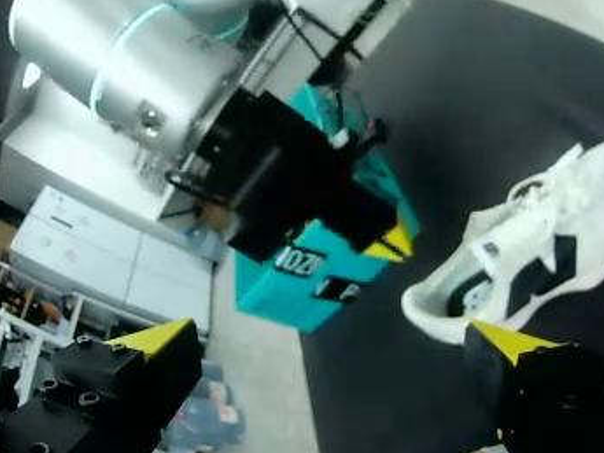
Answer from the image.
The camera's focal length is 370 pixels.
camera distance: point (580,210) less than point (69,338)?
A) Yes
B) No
A)
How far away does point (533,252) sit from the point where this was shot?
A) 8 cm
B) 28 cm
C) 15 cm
B)
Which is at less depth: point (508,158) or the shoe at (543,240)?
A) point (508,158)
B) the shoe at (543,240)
B)
